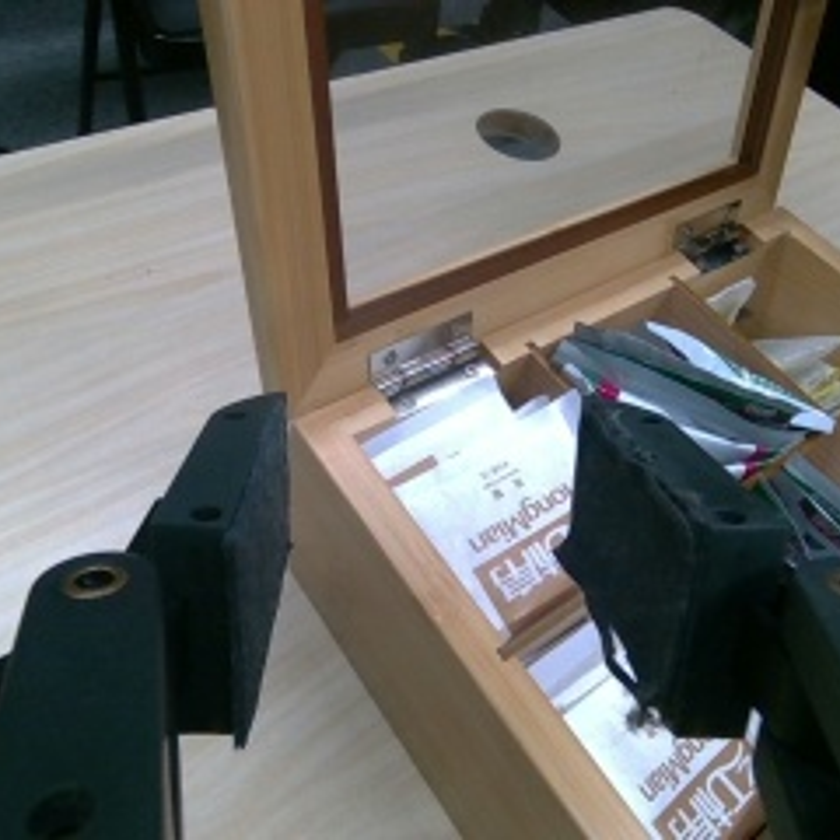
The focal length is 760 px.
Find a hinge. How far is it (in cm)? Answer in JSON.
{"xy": [428, 362], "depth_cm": 22.4}
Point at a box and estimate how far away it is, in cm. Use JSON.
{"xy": [470, 215], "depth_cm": 22.6}
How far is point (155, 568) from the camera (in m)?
0.07
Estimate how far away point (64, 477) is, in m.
0.27
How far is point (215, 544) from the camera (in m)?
0.07
